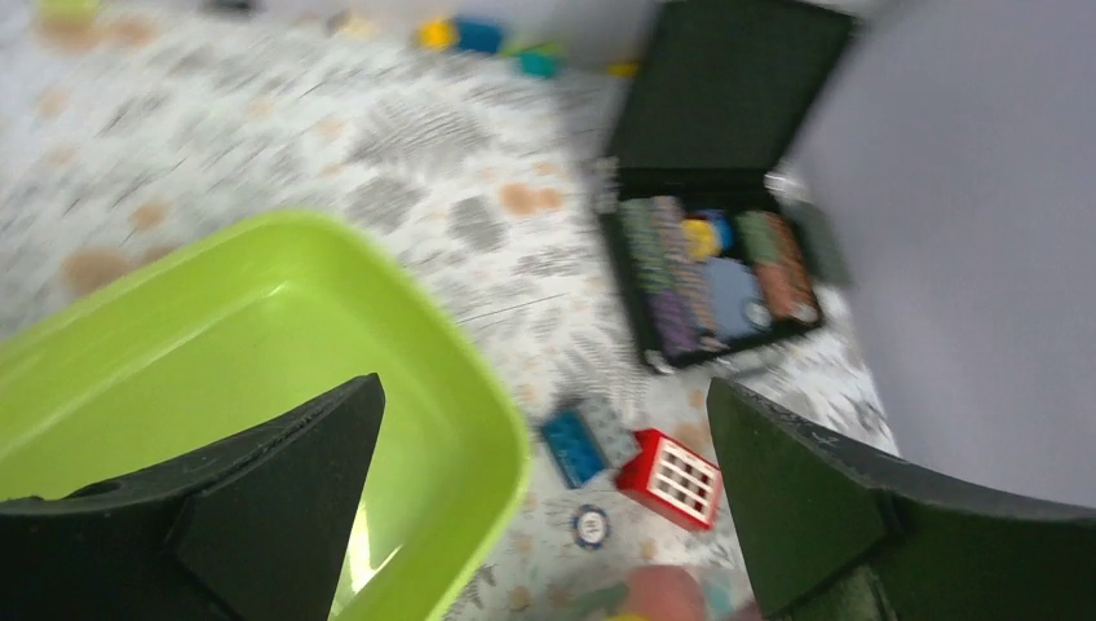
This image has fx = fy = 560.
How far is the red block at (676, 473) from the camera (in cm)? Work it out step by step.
Real span ≈ 6.9 cm
Edge pixels: (655, 512), (689, 450)
Apparent span = √((689 − 655)² + (512 − 450)²) = 71 px
Depth = focal length × real span ÷ apparent span = 560 × 6.9 ÷ 71 = 54.4 cm
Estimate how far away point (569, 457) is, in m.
0.500
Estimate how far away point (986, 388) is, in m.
0.708
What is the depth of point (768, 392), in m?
0.676
